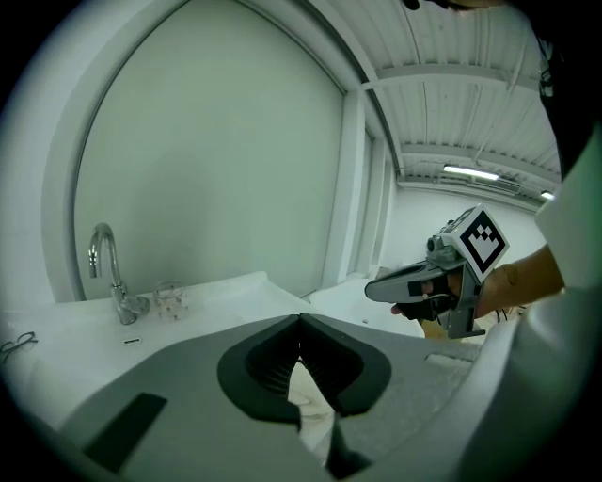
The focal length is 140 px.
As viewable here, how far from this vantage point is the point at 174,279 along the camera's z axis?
0.44 meters

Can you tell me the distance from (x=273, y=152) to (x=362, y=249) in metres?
1.89

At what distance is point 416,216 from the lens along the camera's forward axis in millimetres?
3138

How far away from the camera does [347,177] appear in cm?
121.1

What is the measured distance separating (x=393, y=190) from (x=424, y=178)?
1.29m

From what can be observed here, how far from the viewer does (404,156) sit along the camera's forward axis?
241.7 cm

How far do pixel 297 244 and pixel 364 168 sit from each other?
5.182 feet

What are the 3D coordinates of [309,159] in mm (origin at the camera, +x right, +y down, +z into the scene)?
(62, -585, 934)

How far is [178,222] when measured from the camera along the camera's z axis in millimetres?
433

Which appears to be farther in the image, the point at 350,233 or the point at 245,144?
the point at 350,233

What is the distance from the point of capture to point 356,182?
47.77 inches

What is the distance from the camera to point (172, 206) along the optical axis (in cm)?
40.6

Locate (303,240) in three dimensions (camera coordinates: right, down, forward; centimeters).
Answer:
(1.5, -0.4, 104.1)

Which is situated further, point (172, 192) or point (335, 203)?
point (335, 203)

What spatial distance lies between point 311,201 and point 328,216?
29.9 centimetres

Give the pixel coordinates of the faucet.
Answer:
[121, 299]

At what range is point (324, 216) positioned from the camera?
1203 mm

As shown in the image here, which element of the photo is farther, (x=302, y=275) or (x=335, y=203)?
(x=335, y=203)
